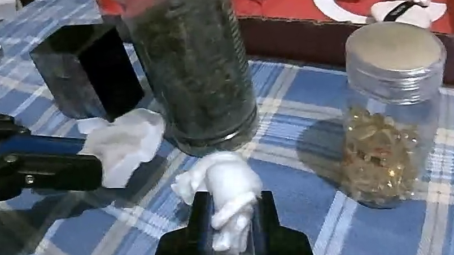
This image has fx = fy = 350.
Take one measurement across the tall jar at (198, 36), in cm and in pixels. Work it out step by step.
Physical size ≈ 5.3 cm
Opposite edges: (137, 53), (238, 26)
Apparent size = sqrt((238 - 137)^2 + (53 - 26)^2) = 105 px
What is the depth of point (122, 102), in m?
0.249
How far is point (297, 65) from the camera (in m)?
0.252
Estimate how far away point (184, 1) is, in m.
0.149
